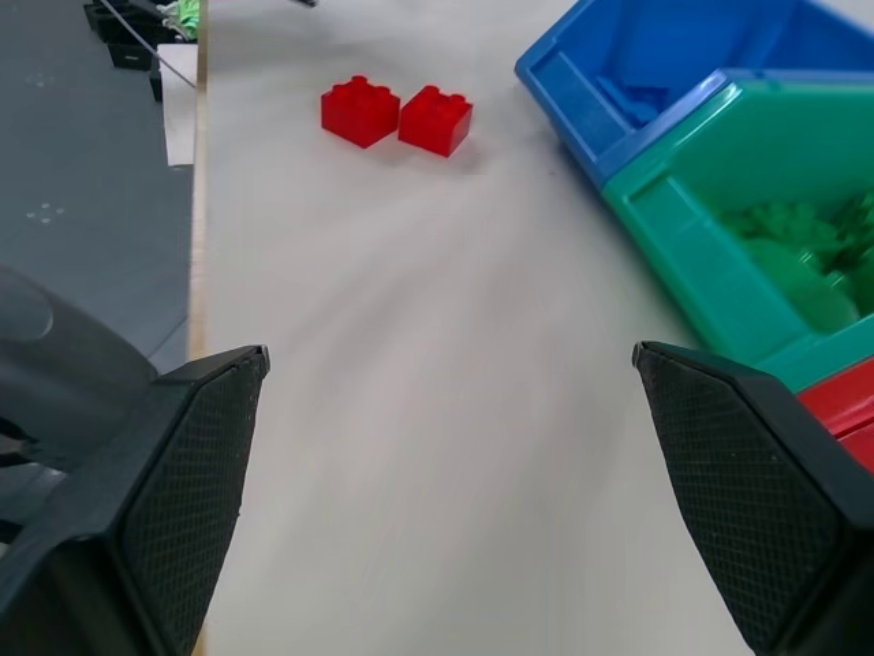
Measured from the camera, the red block at [359, 110] is 28.1 centimeters away.
The width of the red block at [359, 110] is 4.1 centimeters.
